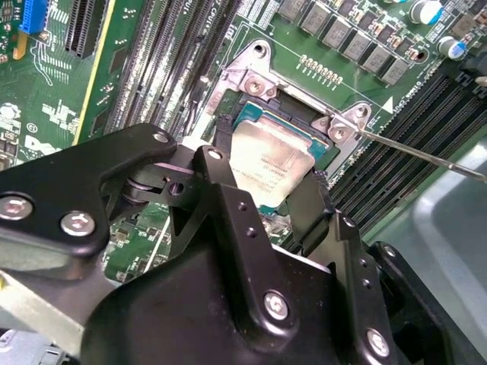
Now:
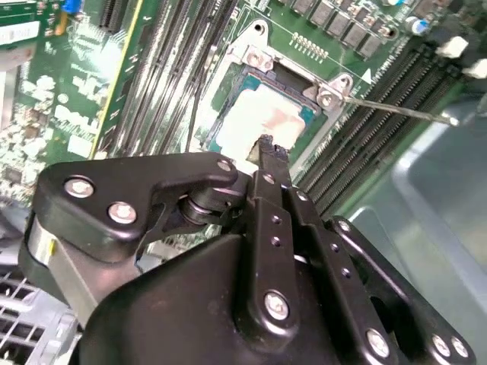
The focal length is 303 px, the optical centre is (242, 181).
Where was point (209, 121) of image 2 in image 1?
hidden
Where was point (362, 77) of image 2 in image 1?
[383, 107]
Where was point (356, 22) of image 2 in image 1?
[378, 43]
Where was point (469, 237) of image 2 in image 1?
out of view
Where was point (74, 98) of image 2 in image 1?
[44, 127]
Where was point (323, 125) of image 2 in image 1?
[334, 158]
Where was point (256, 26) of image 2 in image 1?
[256, 48]
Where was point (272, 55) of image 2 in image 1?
[276, 82]
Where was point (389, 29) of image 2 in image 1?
[418, 51]
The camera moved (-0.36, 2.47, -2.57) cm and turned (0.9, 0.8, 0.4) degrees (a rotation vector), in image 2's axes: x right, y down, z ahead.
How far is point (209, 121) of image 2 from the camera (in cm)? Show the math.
Same point in image 1: hidden, so can't triangulate
Estimated depth ≈ 18.2 cm
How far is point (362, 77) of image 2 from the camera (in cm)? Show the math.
Same point in image 1: (383, 107)
Lens distortion: small
With the camera's turn undone = (383, 107) rotated by (-0.9, -0.8, -0.4) degrees = (377, 112)
Shift in y = 112 - 77 = 35 px
Pixels from centre = 112 - 181 = -69 px
Depth = (focal length * move down - pixels from centre * move ahead) / shift = (303 * 2.47 - (-69) * (-2.57)) / 35 = (748.41 - 177.33) / 35 = 571.08 / 35 = 16.3 cm
